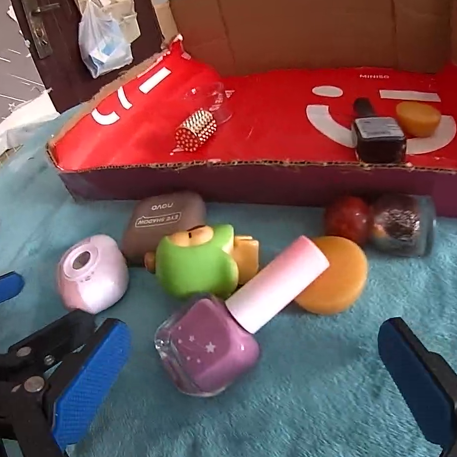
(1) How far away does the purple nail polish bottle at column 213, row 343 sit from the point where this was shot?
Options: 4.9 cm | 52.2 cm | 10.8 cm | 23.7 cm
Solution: 10.8 cm
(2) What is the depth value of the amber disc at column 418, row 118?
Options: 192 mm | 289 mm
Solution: 192 mm
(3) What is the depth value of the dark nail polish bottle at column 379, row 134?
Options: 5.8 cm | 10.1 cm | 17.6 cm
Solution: 17.6 cm
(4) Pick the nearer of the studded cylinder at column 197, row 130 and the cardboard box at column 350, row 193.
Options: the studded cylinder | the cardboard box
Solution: the cardboard box
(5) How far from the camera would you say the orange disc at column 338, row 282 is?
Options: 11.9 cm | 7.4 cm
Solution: 11.9 cm
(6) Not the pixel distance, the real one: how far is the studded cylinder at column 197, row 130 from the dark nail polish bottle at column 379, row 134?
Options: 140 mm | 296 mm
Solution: 140 mm
